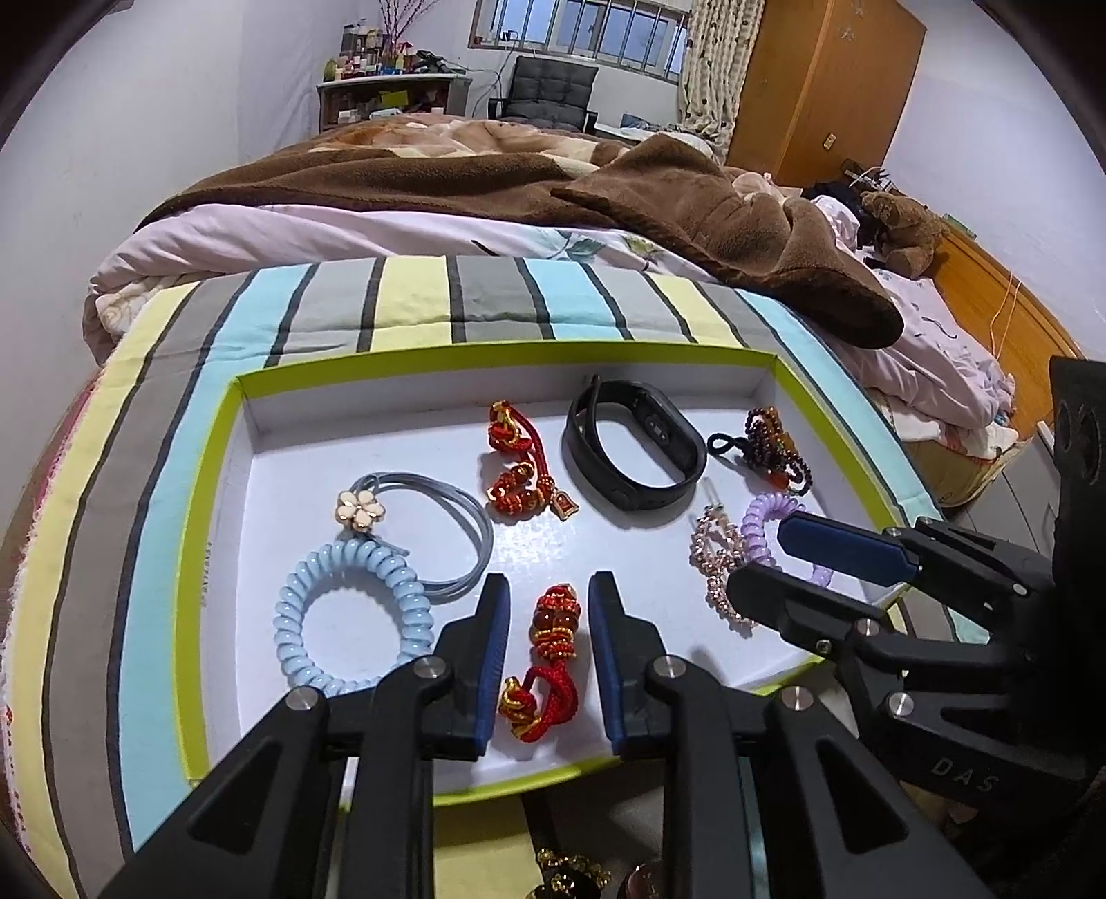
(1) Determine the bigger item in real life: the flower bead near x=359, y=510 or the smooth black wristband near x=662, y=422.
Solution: The smooth black wristband
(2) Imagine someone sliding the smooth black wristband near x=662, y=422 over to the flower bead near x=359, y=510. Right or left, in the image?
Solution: Left
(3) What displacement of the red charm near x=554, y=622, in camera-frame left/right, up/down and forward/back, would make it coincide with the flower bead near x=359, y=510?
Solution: Left 6.4 cm, then up 3.3 cm, then forward 0.5 cm
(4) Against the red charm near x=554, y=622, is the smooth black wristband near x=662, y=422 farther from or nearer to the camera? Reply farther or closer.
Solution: Farther
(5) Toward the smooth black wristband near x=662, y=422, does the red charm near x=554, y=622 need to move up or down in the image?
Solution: Up
